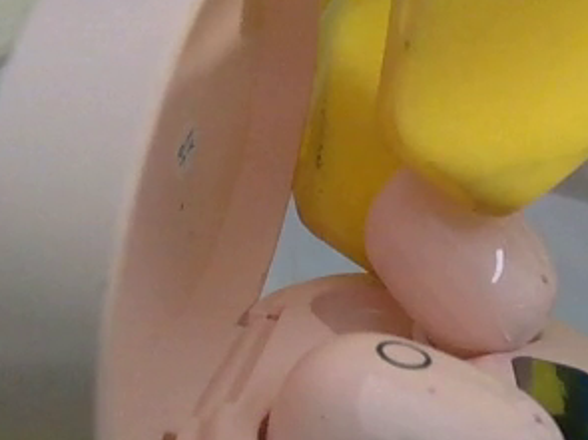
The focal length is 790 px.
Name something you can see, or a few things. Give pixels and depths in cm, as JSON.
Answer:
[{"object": "seated earbud", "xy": [419, 435], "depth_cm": 5.4}, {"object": "round lid", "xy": [130, 206], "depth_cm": 5.1}]

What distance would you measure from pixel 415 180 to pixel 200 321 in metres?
0.02

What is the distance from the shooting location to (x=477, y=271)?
0.07m

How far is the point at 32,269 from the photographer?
0.170 ft

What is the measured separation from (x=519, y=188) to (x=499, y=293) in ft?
0.04

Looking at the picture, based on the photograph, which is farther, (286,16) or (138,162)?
(286,16)

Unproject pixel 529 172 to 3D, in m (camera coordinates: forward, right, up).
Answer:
(0.064, 0.020, 0.004)

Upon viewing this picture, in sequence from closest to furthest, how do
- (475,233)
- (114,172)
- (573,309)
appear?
1. (114,172)
2. (475,233)
3. (573,309)

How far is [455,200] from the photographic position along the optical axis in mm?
70

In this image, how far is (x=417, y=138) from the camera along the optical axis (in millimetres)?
65

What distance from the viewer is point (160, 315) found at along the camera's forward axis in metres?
0.07

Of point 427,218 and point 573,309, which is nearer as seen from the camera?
point 427,218

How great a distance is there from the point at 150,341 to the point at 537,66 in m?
0.04

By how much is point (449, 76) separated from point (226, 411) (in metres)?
0.03

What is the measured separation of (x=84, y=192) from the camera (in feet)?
0.17

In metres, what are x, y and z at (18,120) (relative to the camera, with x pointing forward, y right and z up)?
(0.052, -0.017, 0.006)

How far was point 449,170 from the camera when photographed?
0.07 meters

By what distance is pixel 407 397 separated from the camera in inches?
2.22
